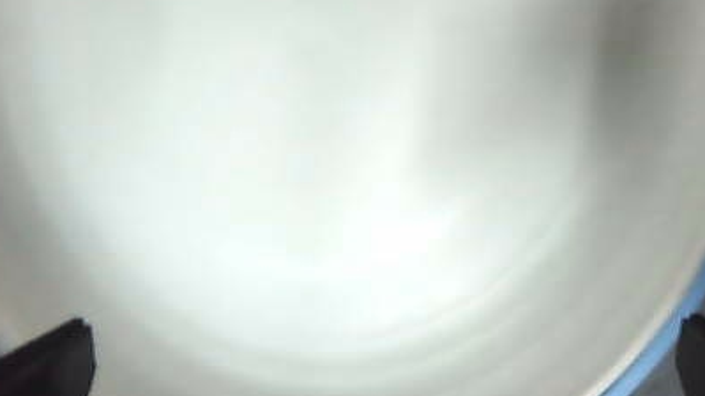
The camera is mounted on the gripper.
Do I correct left or right to get aligned with the thin blue crescent @ (633,380)?
Answer: Right
Do I correct left or right to get aligned with the white plate @ (338,83)?
Answer: Left
Determine if the end effector, advanced 50 millimetres along its pointing direction, would still be short of the white plate @ (338,83). Reply YES or NO.
Answer: YES
In gripper-forward terms, how far away is the thin blue crescent @ (633,380) from the tips? Say it as you would aloud.
Answer: Twenty millimetres
